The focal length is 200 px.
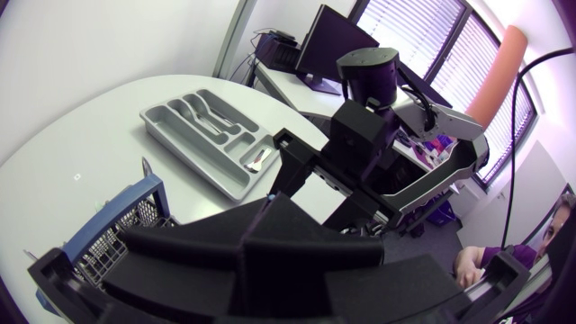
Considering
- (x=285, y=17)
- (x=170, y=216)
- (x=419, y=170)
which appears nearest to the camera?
(x=170, y=216)

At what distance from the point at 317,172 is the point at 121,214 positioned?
20.3 cm

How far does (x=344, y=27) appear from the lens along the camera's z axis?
1.096 metres

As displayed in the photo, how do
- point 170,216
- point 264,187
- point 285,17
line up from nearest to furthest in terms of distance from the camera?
point 170,216 → point 264,187 → point 285,17

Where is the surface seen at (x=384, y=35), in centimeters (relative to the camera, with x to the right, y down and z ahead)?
(120.5, -127.7, 186.2)

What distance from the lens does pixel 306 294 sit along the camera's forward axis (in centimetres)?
4.5

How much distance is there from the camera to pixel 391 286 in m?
0.031

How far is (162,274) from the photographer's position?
0.034m

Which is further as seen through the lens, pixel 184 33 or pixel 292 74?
pixel 292 74

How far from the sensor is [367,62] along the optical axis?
16.6cm

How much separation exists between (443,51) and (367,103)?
8.581ft

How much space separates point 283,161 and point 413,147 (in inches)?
66.43

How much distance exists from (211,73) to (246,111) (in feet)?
2.228

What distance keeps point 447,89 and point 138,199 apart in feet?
9.560

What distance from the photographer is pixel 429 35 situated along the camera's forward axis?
1.662m

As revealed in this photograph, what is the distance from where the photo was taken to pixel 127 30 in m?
0.476

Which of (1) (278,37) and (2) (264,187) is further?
(1) (278,37)

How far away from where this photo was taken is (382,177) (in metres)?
2.019

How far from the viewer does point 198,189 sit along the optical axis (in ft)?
1.433

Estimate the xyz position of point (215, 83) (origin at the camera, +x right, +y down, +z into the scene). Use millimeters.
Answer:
(-287, -286, 853)

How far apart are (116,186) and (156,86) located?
0.467m

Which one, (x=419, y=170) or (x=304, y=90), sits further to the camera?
(x=419, y=170)

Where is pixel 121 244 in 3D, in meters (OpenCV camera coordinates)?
(-0.202, 0.125, 0.181)
